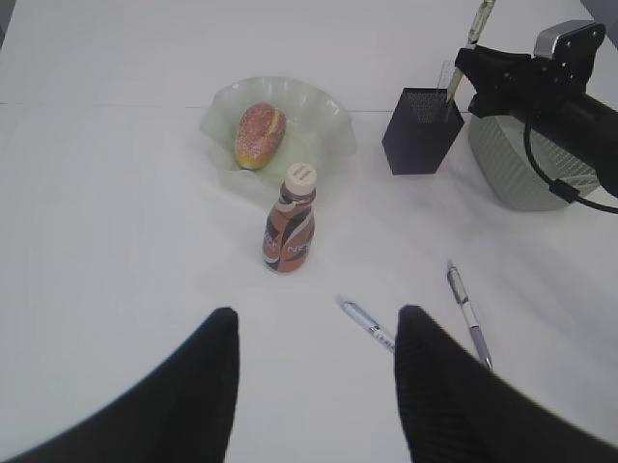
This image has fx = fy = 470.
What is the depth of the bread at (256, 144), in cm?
68.4
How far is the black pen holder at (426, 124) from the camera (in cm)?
66.9
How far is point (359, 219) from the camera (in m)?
0.66
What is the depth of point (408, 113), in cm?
65.7
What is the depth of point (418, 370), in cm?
9.8
